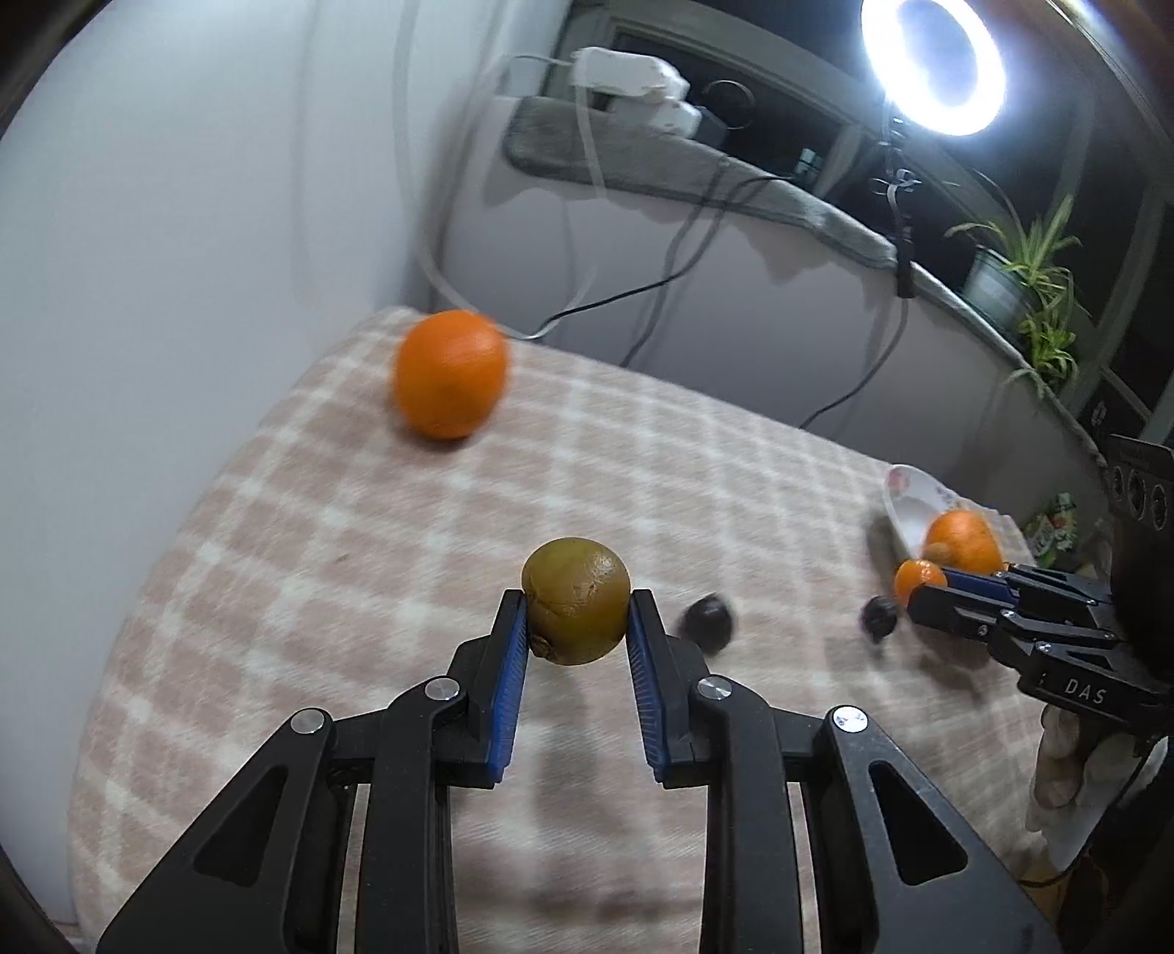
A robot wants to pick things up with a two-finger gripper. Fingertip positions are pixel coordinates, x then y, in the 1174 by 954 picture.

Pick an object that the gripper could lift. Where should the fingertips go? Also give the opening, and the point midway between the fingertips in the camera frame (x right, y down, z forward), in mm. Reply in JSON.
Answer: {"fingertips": [[380, 387], [512, 371]], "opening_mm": 76, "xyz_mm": [-69, -58, 228]}

